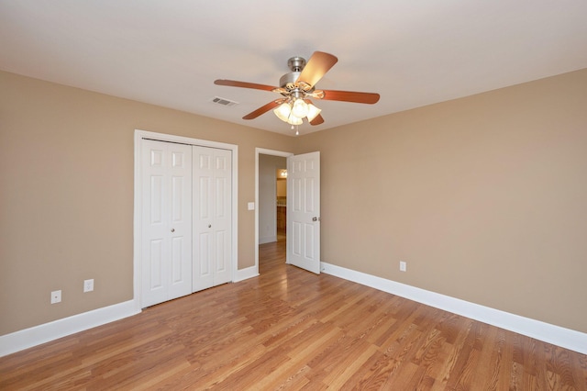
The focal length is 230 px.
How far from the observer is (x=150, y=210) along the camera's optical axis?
2951mm

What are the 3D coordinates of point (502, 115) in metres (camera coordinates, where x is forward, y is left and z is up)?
(2.50, -2.24, 0.86)

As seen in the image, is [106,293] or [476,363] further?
[106,293]

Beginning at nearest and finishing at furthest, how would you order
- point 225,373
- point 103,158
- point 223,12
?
1. point 223,12
2. point 225,373
3. point 103,158

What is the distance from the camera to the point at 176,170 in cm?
315

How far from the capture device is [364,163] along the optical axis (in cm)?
366

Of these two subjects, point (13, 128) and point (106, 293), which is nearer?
point (13, 128)

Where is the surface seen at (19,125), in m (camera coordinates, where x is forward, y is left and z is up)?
(2.17, 2.55, 0.65)

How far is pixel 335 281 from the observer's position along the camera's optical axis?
3.76 meters

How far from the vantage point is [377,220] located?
3.52 meters

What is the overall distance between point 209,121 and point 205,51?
1676 millimetres

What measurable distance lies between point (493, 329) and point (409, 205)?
1.56 metres

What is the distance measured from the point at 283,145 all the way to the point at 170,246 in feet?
8.44

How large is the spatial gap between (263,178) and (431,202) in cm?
440

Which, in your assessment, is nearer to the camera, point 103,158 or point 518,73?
point 518,73

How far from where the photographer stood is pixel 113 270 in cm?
267

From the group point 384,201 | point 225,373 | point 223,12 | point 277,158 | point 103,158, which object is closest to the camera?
point 223,12

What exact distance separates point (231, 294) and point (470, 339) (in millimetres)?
2799

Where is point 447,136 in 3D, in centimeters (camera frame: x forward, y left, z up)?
(286, -189, 73)

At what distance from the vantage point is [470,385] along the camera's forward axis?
1.75 m

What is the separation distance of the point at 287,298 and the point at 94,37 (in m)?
3.22

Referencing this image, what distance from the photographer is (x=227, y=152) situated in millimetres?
3662

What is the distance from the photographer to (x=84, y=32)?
163 cm
